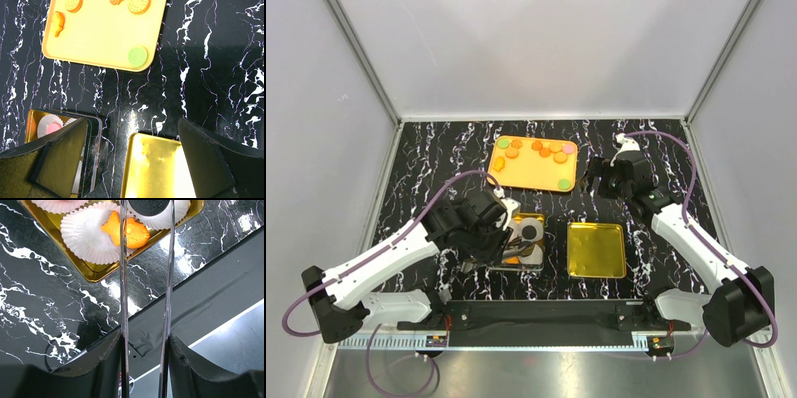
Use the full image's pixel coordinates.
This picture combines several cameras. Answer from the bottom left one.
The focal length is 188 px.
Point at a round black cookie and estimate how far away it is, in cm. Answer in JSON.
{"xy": [148, 202], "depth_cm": 14.4}
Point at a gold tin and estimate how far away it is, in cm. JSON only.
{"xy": [104, 274], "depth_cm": 24.8}
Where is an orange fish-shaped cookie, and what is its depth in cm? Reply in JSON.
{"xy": [137, 234], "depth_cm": 23.1}
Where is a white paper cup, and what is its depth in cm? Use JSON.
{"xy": [182, 210], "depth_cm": 24.3}
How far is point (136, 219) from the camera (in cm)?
23.1
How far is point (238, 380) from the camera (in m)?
0.042
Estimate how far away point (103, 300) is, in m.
0.305
